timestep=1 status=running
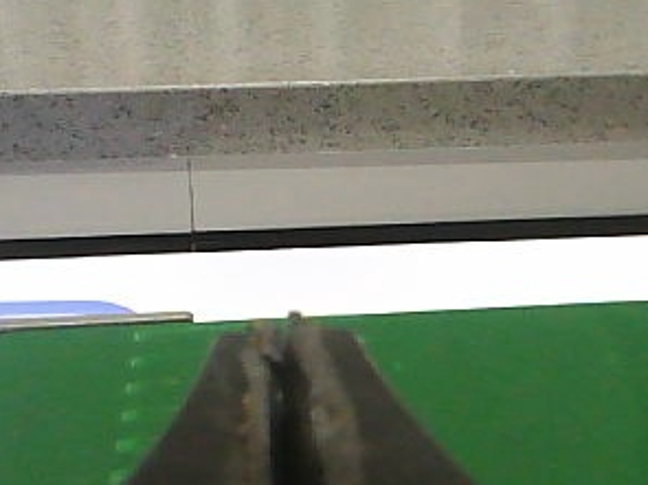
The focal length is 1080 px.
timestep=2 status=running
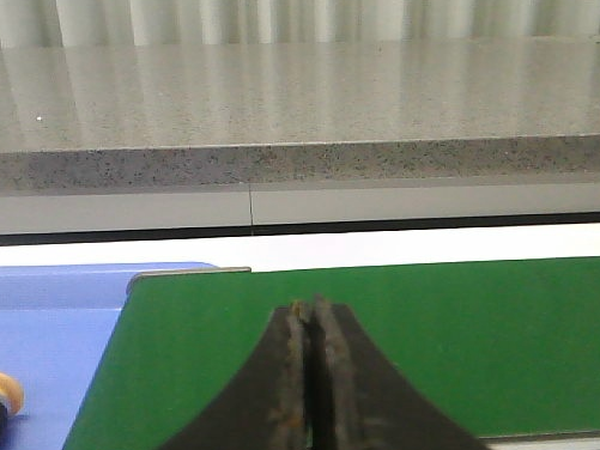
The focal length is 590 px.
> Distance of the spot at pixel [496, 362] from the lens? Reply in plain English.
It's 29.5 cm away.
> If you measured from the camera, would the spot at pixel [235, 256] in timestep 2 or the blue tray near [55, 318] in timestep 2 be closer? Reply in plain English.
Going with the blue tray near [55, 318] in timestep 2.
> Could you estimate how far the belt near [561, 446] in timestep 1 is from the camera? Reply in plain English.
It's about 31.8 cm away.
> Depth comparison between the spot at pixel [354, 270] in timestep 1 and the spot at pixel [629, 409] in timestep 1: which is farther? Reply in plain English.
I think the spot at pixel [354, 270] in timestep 1.
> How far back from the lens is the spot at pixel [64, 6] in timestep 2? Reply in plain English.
Looks like 93.1 cm.
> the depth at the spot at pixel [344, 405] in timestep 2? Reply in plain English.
Approximately 7.6 cm.
